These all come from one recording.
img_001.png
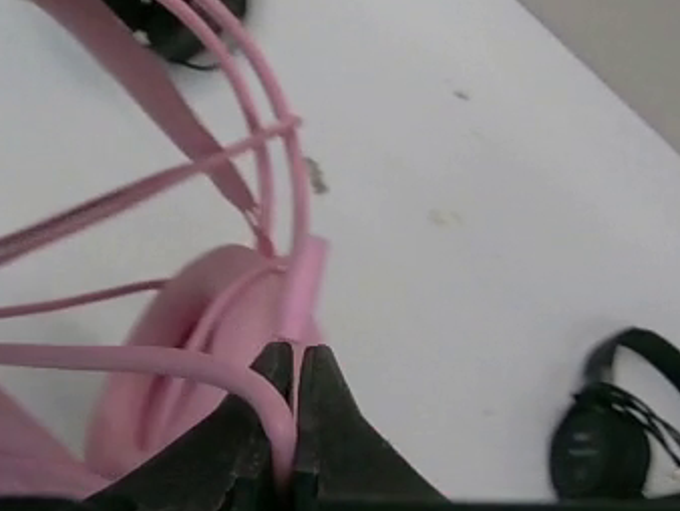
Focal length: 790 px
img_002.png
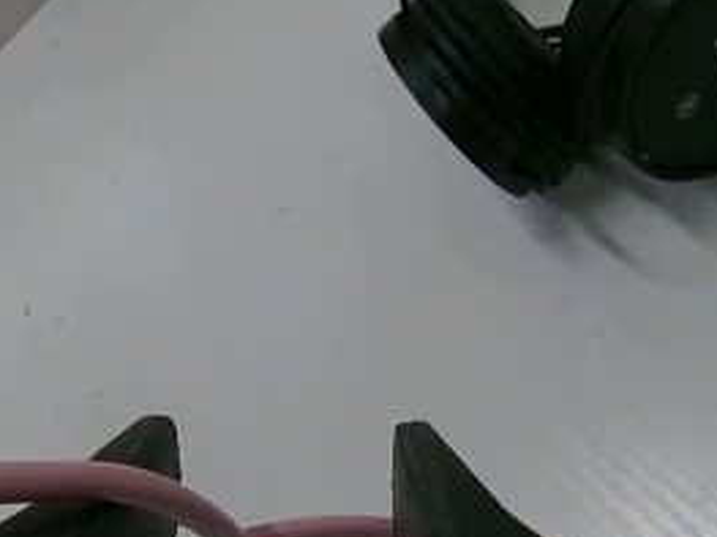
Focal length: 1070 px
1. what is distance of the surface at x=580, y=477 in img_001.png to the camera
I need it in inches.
Around 20.0in
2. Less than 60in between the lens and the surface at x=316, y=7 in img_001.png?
Yes
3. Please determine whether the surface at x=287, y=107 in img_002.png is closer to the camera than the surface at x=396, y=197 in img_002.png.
No
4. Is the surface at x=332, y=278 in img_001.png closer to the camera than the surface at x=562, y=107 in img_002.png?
No
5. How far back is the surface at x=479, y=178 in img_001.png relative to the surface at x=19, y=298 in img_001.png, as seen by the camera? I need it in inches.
Around 6.9in
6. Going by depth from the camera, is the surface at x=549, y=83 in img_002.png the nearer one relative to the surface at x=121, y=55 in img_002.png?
Yes
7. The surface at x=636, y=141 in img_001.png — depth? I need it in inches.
Around 28.4in
